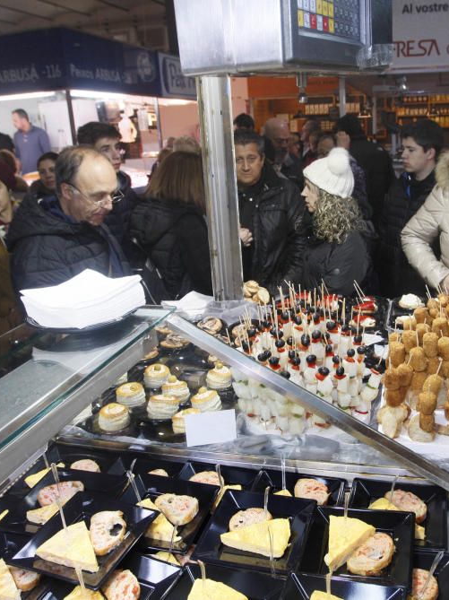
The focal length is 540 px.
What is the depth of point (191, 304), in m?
3.365
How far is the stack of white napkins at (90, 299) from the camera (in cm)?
158.1
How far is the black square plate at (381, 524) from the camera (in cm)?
165.1
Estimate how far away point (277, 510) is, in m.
1.717
